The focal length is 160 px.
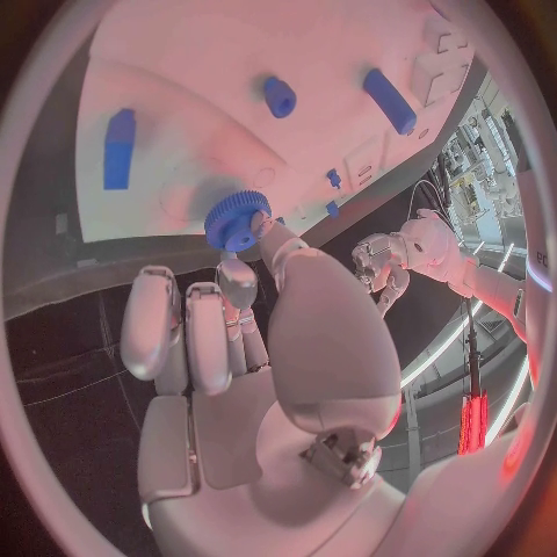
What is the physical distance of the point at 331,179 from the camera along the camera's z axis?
18.1 cm

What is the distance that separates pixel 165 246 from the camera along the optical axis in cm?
16.0

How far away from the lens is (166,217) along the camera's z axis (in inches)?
4.71

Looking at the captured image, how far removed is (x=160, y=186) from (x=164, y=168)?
0.015 m

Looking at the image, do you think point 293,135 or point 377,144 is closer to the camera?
point 293,135

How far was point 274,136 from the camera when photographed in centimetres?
8.8

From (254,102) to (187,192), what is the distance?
77 mm

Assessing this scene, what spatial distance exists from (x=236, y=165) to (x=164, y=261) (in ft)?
0.491

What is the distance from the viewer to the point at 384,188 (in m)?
0.347

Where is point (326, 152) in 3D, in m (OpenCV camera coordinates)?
(0.057, -0.107, 0.141)

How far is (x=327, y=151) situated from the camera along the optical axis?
0.139m

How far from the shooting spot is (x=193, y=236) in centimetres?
17.4

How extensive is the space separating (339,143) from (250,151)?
3.88 inches

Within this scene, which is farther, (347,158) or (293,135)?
(347,158)

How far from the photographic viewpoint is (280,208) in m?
0.215

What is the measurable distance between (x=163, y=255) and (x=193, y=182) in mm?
112

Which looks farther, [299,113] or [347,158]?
[347,158]

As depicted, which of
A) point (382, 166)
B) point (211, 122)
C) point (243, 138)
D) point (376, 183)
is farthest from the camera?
point (376, 183)

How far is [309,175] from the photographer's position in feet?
0.556

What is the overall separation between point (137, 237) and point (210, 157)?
0.099 m

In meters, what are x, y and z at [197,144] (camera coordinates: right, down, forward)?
(-0.047, -0.067, 0.078)

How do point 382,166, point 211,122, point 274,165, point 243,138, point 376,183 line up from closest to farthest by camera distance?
point 211,122 < point 243,138 < point 274,165 < point 382,166 < point 376,183

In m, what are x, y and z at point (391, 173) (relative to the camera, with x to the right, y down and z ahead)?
(0.267, -0.190, 0.263)
